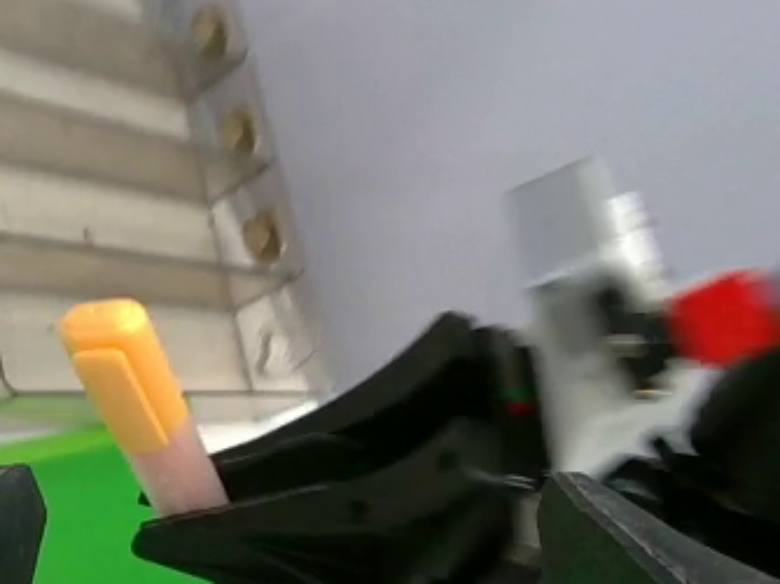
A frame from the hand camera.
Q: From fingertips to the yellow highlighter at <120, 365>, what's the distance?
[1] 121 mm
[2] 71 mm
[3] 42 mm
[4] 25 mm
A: 1
